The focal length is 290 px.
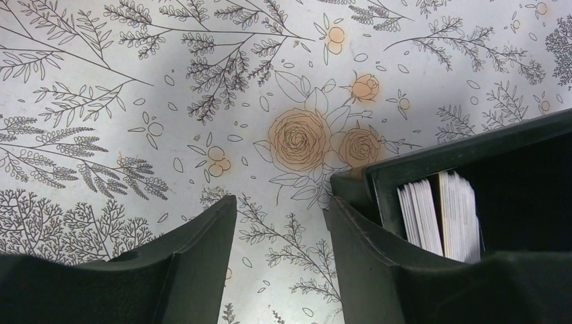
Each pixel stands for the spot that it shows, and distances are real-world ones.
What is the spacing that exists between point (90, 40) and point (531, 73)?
29.5cm

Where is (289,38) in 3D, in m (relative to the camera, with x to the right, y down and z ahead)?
(0.001, -0.078, 0.179)

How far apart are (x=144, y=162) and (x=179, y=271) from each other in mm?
112

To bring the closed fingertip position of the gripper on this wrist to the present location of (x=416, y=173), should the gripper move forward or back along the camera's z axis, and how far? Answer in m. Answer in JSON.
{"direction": "back", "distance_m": 0.040}

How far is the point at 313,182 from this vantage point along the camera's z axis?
0.601 ft

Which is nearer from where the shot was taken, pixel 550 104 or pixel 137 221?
pixel 137 221

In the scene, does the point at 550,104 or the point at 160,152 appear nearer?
the point at 160,152

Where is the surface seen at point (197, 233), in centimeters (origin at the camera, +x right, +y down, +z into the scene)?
(-2.9, 2.2, 9.2)

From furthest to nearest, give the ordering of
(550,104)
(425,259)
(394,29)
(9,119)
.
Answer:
(550,104)
(394,29)
(9,119)
(425,259)

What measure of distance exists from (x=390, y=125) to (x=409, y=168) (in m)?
0.09

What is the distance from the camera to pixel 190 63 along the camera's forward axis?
0.17m

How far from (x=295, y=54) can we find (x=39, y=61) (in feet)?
0.47

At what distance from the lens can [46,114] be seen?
15.6 cm

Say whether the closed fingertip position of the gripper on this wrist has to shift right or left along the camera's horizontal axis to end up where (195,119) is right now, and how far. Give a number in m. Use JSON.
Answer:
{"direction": "left", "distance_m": 0.051}

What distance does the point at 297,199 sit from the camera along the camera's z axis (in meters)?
0.18

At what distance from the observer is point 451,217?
0.12m

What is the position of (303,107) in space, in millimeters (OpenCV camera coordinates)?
(10, -36, 181)

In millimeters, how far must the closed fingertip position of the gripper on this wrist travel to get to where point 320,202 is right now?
42

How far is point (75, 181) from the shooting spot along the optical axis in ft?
0.52

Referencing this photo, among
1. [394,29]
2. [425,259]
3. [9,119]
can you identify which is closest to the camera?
[425,259]

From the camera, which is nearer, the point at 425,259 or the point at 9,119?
the point at 425,259

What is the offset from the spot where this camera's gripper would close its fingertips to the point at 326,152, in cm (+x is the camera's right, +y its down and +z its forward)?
(2.7, -2.6, 3.5)

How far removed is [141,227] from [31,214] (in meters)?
0.06

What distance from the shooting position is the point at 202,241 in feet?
0.30

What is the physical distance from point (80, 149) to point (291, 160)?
119 mm

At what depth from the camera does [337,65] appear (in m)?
0.18

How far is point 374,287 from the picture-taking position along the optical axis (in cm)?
7.5
